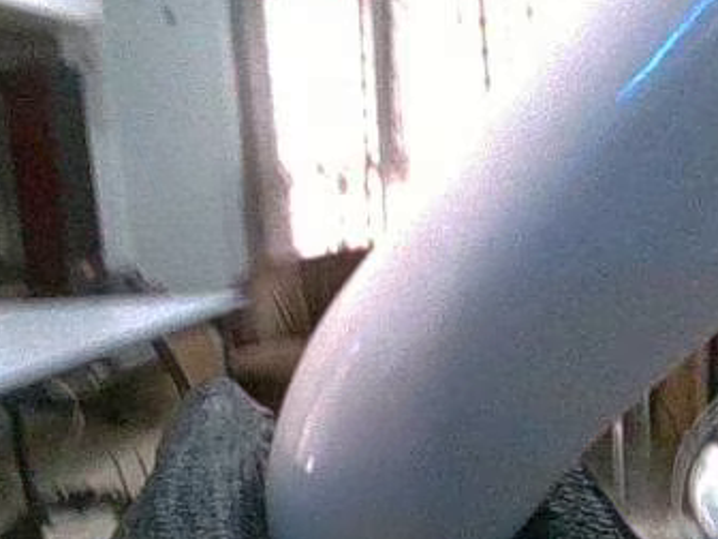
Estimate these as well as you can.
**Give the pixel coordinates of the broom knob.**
I'd need a view that shows the broom knob, and this one doesn't.

**Say how far the point at <351, 437> is from the white bent grip at <552, 283>. Answer in a sentence.**
The actual distance between the point at <351, 437> and the white bent grip at <552, 283> is close to 2.0 centimeters.

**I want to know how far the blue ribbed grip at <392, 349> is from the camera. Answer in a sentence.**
The camera can't see the blue ribbed grip from here.

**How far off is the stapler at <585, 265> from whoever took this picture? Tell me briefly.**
This photo doesn't show any stapler.

**Could you tell me how far apart the point at <644, 356> and the point at <637, 268> really are? Answer in a sentence.**
In the real scene, the point at <644, 356> and the point at <637, 268> are separated by 0.9 centimeters, point to point.

